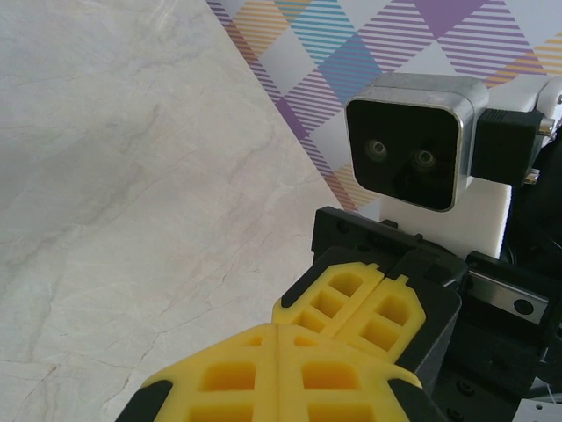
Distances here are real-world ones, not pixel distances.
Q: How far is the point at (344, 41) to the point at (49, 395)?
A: roughly 0.603 metres
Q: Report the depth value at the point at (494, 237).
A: Looks like 0.137 metres.
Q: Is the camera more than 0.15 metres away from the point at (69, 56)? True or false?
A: True.
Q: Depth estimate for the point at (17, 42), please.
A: The depth is 0.328 metres.
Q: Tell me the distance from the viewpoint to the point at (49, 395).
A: About 0.240 metres.
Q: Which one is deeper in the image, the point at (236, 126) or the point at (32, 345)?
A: The point at (236, 126) lies farther out.
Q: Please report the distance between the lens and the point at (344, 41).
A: The camera is 0.579 metres from the point at (344, 41).
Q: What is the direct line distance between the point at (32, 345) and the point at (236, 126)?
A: Just about 0.365 metres.
